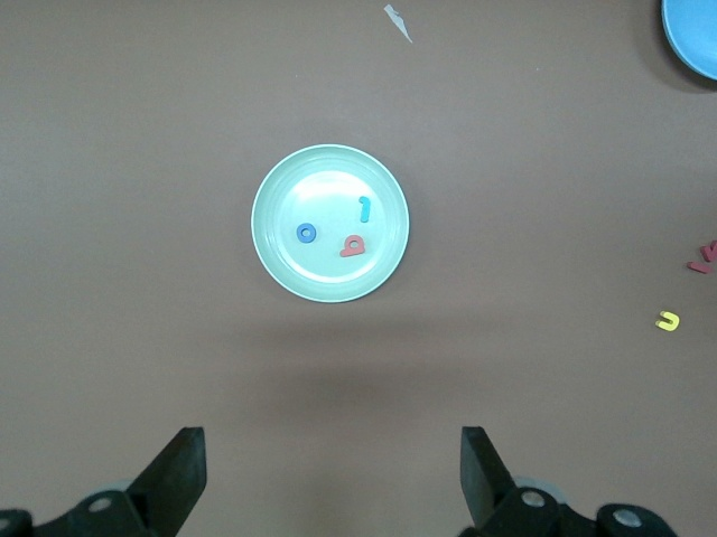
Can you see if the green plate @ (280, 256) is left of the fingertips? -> yes
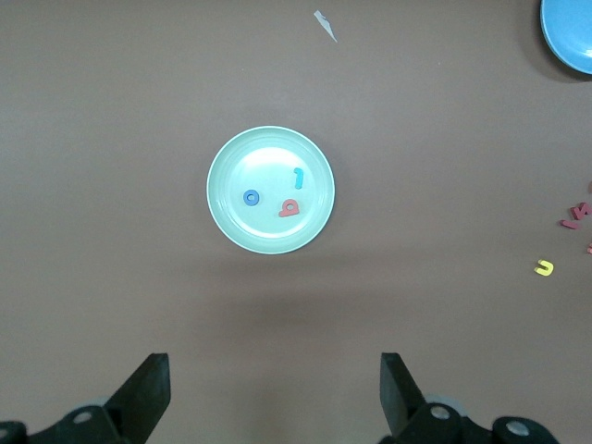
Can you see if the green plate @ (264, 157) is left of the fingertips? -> yes
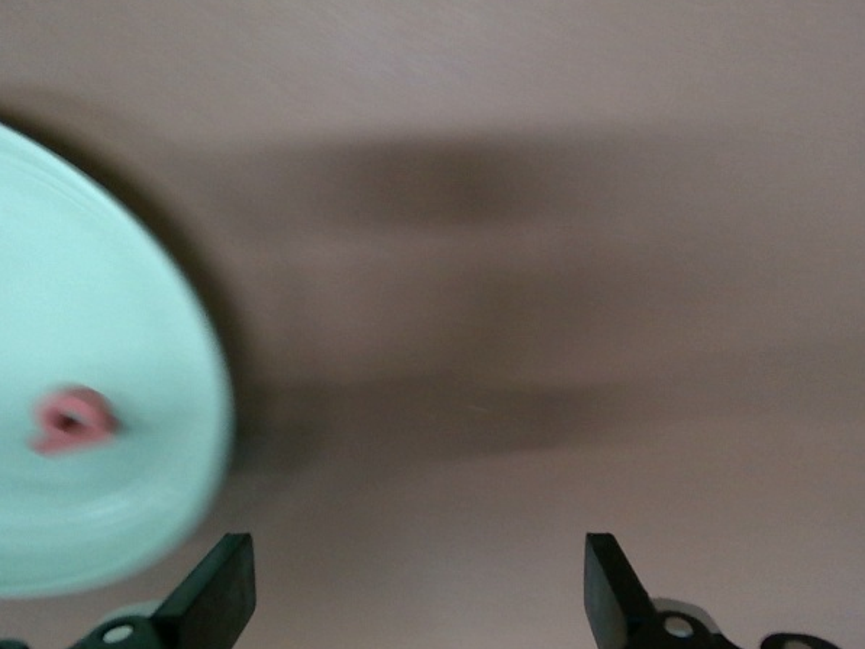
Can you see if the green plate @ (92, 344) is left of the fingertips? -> yes
